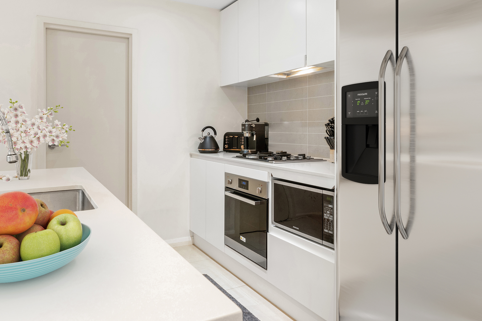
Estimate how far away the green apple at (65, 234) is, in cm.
64.5
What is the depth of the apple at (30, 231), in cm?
63.0
